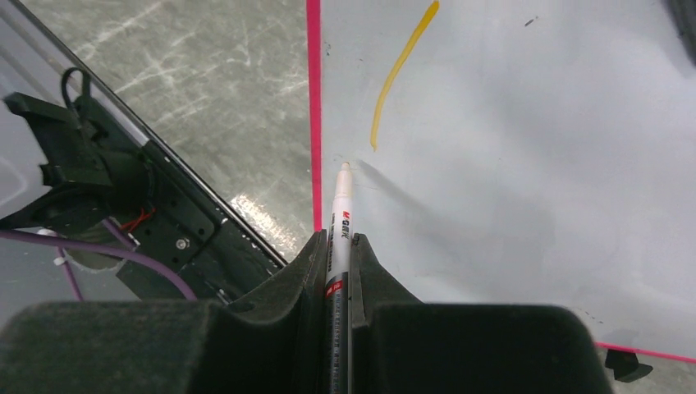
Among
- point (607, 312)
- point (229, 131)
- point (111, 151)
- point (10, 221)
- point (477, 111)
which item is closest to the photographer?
point (477, 111)

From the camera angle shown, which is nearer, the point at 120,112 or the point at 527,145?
the point at 527,145

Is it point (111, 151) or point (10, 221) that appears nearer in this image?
point (10, 221)

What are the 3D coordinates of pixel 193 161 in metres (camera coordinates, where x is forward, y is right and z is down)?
(0.362, -0.164, -0.035)

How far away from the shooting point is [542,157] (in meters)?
0.189

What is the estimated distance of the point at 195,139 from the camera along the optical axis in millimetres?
361

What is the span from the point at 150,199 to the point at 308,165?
0.526 ft

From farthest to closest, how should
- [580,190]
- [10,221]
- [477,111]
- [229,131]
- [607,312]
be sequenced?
[229,131], [607,312], [10,221], [580,190], [477,111]

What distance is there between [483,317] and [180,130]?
1.272 feet

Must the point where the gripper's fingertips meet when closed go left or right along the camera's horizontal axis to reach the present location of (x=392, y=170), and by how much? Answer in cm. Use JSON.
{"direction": "right", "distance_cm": 2.7}

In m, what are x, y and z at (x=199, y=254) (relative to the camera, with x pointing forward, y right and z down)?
(0.360, -0.158, 0.059)

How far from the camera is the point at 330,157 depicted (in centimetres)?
19.8

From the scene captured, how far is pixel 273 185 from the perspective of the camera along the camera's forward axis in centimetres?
35.6

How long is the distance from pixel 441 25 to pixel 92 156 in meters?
0.263

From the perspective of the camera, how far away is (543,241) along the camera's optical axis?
0.233 m

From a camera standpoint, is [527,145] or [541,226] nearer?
[527,145]

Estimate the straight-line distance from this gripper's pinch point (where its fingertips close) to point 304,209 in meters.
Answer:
0.209

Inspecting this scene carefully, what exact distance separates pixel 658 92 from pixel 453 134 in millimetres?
86

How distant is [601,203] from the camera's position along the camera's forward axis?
0.671 feet

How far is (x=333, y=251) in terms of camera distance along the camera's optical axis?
11.6 centimetres

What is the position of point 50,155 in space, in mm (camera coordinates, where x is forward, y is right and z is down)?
(229, -197, -26)

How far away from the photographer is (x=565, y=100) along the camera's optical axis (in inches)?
6.41

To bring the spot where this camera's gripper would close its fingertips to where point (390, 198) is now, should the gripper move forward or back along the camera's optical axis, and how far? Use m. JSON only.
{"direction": "forward", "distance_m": 0.069}

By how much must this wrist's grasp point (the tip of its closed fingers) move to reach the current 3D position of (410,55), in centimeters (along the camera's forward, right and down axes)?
(0.7, 3.1, -8.0)

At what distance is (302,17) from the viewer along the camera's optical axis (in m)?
0.349

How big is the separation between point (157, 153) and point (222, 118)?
7.6 cm

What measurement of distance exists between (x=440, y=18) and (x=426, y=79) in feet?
0.089
